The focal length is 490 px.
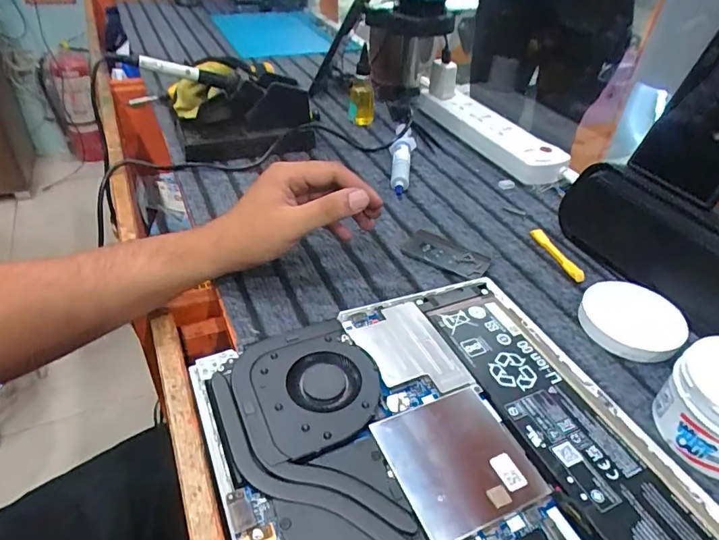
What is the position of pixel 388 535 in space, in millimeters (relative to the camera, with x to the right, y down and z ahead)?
(15, 136, 250)

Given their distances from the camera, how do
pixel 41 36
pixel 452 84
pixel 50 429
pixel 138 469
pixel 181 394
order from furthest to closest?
pixel 41 36
pixel 50 429
pixel 452 84
pixel 138 469
pixel 181 394

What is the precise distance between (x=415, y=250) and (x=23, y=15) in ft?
7.00

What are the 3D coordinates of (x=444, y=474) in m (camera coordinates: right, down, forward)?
(0.048, 0.115, 0.275)

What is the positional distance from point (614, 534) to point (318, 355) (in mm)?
198

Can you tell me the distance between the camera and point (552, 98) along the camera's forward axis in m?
0.88

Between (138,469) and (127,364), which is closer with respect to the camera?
(138,469)

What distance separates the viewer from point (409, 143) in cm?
62.0

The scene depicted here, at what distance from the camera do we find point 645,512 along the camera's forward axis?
267mm

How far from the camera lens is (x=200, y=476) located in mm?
297

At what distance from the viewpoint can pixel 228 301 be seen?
0.41 metres

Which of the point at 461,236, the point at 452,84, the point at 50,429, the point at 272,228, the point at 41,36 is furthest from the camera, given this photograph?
the point at 41,36

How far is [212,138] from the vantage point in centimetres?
61.2

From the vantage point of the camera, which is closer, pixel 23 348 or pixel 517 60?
pixel 23 348

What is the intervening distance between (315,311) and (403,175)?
0.22m

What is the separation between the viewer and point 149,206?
78.7 centimetres

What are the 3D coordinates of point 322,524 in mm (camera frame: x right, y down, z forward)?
(-19, 131, 252)

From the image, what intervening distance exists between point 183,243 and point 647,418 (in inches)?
14.30

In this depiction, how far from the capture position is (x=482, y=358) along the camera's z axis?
345mm

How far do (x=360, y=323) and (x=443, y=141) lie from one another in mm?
384

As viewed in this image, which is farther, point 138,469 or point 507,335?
point 138,469

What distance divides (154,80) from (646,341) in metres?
0.80

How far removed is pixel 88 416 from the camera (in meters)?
1.17
